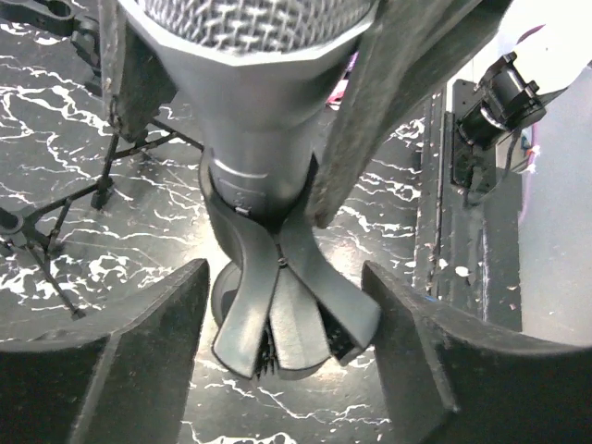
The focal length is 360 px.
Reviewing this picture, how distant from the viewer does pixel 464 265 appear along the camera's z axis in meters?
0.496

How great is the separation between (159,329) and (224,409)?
347 mm

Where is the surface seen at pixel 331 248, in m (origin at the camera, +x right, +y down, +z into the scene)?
(0.055, 0.030, 0.472)

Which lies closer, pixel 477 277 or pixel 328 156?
pixel 328 156

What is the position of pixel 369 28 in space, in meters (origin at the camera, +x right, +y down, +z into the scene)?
(0.014, -0.034, 0.062)

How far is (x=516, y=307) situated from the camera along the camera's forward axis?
0.483 m

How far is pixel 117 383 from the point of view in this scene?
0.070 m

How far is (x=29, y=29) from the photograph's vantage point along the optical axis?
0.512 meters

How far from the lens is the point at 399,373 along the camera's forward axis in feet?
0.327

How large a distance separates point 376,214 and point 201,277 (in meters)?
0.395

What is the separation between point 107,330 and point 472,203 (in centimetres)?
54.2

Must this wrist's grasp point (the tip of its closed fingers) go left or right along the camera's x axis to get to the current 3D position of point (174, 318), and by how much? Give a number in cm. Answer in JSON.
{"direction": "left", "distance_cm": 3.1}

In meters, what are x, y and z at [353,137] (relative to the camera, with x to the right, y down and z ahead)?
(0.013, -0.017, 0.071)

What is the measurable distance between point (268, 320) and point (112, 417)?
0.051 metres

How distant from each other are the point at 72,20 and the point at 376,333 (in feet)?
1.050

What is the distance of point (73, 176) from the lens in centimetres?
45.1

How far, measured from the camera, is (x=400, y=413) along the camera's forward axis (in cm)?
9.9

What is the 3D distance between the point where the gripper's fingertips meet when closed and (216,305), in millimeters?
298

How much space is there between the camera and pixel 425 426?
8.2 cm

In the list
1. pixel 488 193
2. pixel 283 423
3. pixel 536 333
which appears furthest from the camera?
pixel 488 193

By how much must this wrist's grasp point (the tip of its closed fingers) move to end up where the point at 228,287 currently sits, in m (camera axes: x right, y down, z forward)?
(-0.070, 0.056, 0.286)

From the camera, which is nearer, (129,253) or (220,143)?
(220,143)

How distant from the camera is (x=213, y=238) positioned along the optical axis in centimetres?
45.1

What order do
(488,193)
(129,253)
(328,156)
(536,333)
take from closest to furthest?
1. (328,156)
2. (129,253)
3. (536,333)
4. (488,193)

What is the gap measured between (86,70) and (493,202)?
0.618 m

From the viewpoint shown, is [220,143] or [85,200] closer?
[220,143]

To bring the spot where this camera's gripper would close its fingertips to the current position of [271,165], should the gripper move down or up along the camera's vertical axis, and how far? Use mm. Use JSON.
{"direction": "up", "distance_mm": 35}
